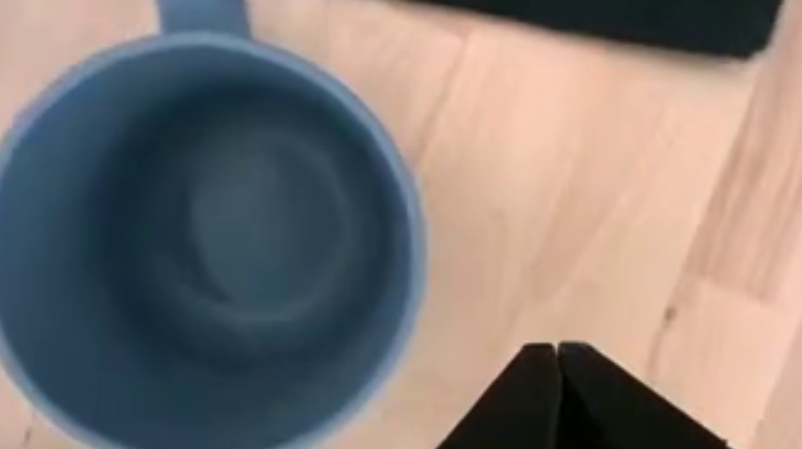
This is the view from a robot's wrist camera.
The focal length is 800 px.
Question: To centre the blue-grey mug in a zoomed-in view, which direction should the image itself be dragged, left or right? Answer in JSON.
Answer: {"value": "right"}

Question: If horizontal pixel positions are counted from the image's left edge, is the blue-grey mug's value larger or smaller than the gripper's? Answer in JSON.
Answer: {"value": "smaller"}

